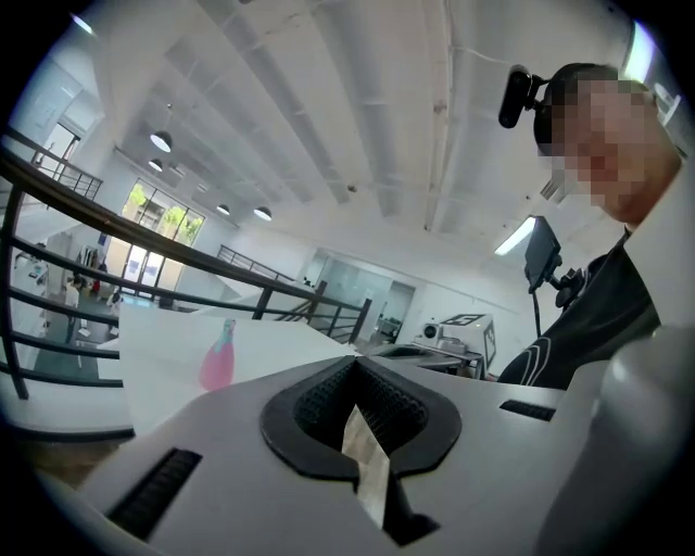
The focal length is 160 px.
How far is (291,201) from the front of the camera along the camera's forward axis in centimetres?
617.2

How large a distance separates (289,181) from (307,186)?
0.640 m

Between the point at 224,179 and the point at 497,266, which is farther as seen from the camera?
the point at 224,179

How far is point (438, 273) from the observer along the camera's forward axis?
405.1 cm

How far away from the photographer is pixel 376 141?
8.573 feet

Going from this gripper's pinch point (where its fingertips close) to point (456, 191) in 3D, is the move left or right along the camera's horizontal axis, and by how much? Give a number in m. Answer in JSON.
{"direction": "right", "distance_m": 2.161}

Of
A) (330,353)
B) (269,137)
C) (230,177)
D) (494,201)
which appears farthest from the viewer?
(230,177)

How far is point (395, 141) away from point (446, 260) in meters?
3.123

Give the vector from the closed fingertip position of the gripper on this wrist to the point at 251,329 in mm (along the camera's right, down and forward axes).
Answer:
(-608, 261, 778)

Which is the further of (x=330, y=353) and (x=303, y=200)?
(x=303, y=200)

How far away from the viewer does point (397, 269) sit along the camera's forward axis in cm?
442.5

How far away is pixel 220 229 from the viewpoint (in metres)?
6.501

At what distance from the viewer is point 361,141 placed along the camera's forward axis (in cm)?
252.5

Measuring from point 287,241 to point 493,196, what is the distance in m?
6.177

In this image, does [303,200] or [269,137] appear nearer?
[269,137]

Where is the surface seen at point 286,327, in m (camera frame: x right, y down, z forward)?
(-0.502, 0.389, 1.214)

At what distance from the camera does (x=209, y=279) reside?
6025 mm

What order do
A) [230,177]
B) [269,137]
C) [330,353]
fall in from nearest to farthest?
[330,353] → [269,137] → [230,177]

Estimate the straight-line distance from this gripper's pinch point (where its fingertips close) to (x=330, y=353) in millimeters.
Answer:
1063

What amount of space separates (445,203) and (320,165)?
3.249 metres

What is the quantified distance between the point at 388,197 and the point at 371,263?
6.295ft

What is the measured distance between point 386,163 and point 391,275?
13.218 ft

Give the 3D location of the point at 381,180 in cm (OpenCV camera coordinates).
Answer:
(77.6, -238.6, 363.6)

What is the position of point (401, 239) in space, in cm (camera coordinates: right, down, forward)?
(148.2, -112.0, 456.1)

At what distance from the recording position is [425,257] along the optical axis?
4.246 m

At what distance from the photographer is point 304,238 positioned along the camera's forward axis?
561.2 cm

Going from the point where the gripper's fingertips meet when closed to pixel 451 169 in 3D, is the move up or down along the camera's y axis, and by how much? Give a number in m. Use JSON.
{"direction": "up", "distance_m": 1.849}
